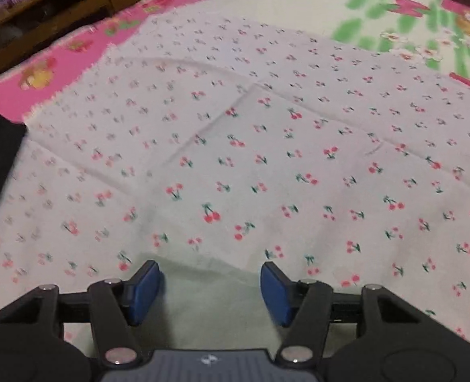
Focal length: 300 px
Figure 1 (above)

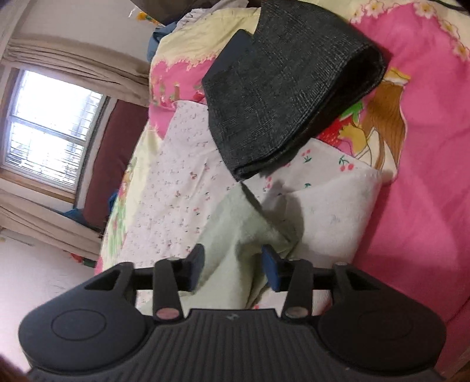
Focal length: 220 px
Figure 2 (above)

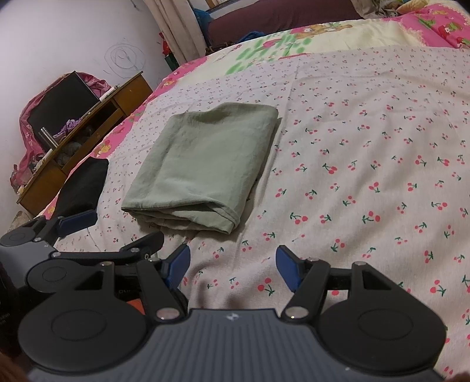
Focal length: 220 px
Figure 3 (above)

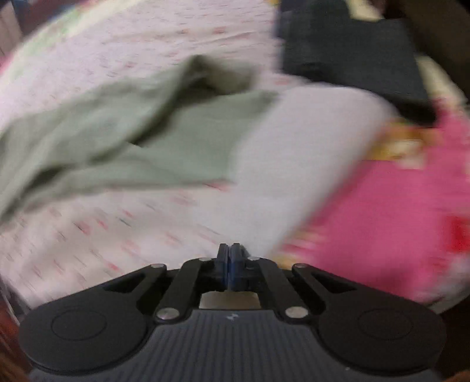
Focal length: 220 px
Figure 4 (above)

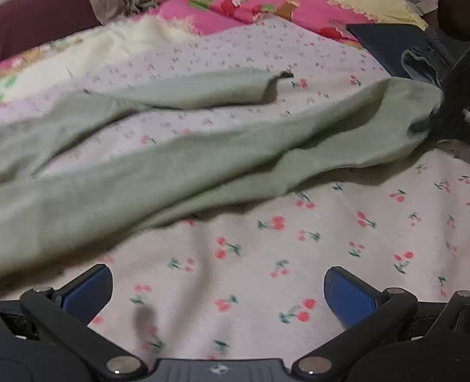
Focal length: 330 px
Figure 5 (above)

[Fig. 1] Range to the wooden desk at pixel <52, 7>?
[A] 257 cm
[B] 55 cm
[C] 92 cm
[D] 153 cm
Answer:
C
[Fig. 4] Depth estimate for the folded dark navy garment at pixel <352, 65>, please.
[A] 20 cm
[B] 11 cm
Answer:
A
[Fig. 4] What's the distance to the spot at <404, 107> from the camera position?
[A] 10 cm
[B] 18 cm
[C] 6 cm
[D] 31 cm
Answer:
B
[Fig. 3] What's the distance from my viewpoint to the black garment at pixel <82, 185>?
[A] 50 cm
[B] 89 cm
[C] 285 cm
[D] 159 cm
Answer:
A
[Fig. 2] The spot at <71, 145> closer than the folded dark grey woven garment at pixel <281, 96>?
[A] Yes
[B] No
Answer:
B
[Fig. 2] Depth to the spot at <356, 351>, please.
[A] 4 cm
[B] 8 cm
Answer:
A
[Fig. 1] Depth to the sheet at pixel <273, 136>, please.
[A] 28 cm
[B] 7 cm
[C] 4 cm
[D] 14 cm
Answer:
A
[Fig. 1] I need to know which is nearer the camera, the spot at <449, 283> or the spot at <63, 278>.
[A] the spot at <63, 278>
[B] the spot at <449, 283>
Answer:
B
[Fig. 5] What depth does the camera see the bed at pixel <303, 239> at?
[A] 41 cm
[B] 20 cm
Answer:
B
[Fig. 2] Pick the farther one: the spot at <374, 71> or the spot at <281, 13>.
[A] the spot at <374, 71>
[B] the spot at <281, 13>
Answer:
B
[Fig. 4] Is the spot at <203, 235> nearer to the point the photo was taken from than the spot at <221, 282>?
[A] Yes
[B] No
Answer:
B
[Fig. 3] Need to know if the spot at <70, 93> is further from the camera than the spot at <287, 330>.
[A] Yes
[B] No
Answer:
A
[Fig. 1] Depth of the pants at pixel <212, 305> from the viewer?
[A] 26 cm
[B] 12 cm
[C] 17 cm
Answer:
C
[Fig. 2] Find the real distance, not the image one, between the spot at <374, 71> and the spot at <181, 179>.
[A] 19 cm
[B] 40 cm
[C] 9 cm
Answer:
B
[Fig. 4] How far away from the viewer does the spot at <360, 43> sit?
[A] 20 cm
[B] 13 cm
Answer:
A
